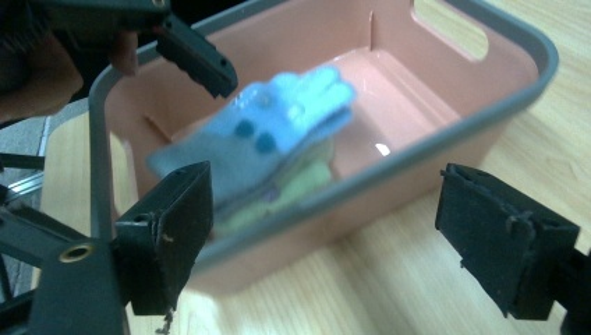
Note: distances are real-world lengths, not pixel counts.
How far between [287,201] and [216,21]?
0.528ft

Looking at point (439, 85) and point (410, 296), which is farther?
point (439, 85)

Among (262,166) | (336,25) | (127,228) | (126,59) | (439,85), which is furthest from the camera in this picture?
(336,25)

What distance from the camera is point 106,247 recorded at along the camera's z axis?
0.06 metres

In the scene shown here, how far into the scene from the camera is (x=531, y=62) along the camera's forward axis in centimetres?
17.3

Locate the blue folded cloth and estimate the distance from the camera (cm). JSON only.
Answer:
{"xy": [279, 119], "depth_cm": 18.9}

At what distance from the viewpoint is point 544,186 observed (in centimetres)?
21.1

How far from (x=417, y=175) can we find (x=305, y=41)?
0.587ft

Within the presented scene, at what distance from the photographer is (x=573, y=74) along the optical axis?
0.842 ft

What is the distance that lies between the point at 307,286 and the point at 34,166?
1.35m

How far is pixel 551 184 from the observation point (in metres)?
0.21

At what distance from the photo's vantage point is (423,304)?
18.6cm

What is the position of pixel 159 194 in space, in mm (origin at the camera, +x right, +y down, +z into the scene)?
(-33, 7, 73)

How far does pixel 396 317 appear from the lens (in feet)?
0.61

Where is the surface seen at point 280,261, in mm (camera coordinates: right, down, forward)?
(-9, 63, 201)

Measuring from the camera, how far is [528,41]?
17.2cm

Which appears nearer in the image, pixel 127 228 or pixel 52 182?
pixel 127 228

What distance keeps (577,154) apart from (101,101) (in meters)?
0.35
